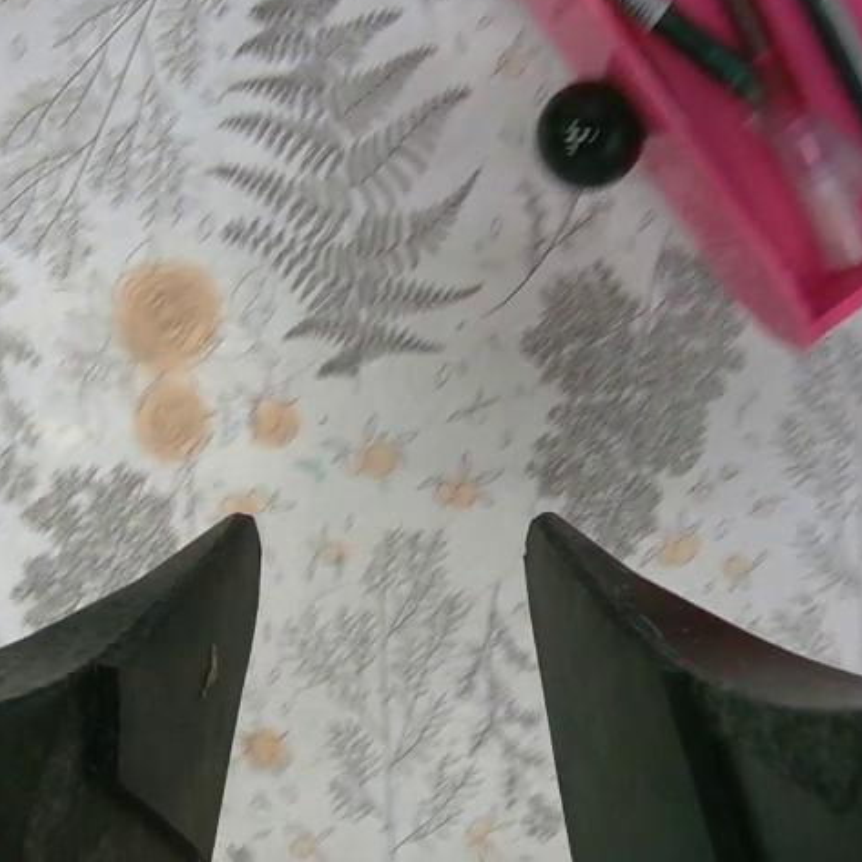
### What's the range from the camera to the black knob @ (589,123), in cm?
21.7 centimeters

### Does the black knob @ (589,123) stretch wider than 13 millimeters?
yes

